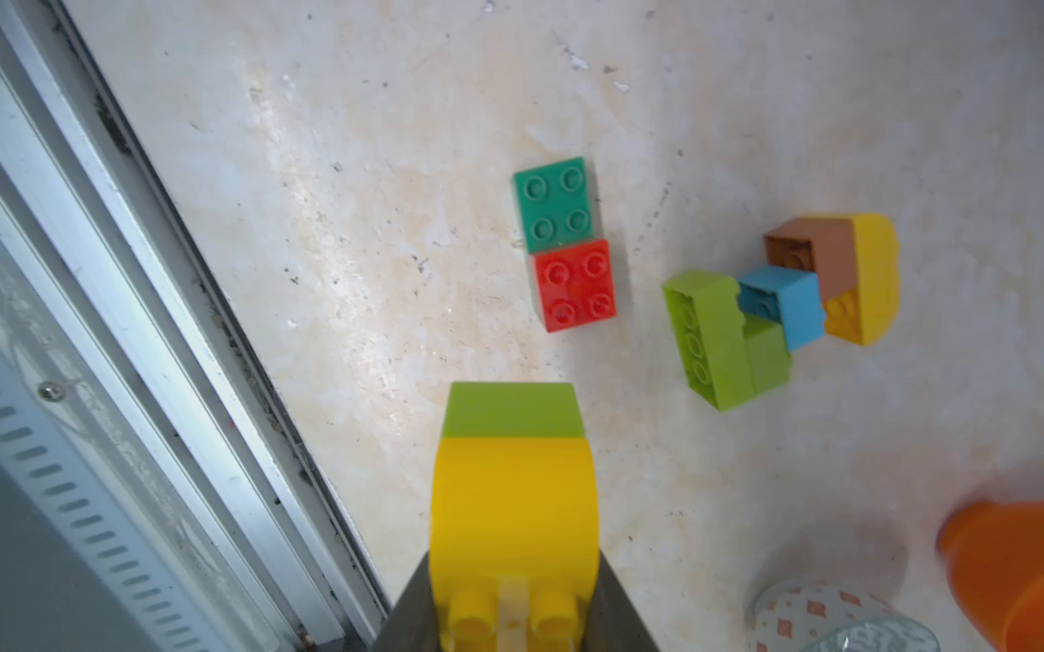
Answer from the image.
Operator: If the patterned bowl at column 813, row 616 were dragged vertically to the bottom of the photo, would the bottom-left quarter contain it?
Robot: no
Operator: If the patterned bowl at column 813, row 616 were pushed directly away from the centre of the photo, which way would it move in the image, right or left?
Robot: right
